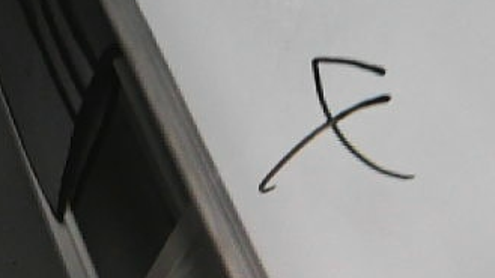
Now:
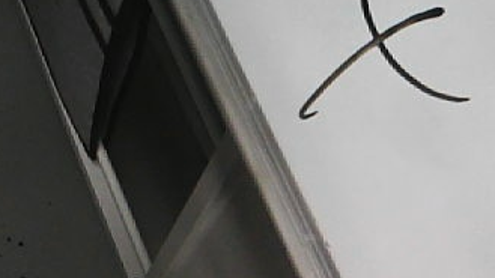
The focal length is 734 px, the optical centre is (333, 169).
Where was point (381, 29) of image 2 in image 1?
[334, 112]
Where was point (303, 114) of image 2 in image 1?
[262, 188]
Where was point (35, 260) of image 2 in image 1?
out of view
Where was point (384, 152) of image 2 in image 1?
[337, 225]
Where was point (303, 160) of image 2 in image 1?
[263, 231]
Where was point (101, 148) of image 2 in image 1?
[68, 210]
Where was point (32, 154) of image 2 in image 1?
out of view
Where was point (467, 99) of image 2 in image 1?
[413, 176]
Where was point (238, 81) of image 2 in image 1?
[203, 158]
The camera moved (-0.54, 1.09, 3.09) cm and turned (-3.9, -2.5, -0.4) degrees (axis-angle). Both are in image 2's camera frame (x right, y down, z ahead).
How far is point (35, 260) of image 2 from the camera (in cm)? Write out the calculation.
In image 1: out of view, so can't triangulate
Estimated depth ≈ 113.3 cm
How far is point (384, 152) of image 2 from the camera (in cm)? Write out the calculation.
In image 1: (337, 225)
Lens distortion: small
Without the rotation = (337, 225) rotated by (3.9, 2.5, 0.4) degrees = (369, 175)
Parallax in y = 175 − 152 = 23 px
Pixels from centre = 175 − 169 = 6 px
Depth = (focal length × move down − pixels from centre × move ahead) ÷ parallax = (734 × 1.09 − 6 × 3.09) ÷ 23 = (800.06 − 18.54) ÷ 23 = 781.52 ÷ 23 = 34.0 cm
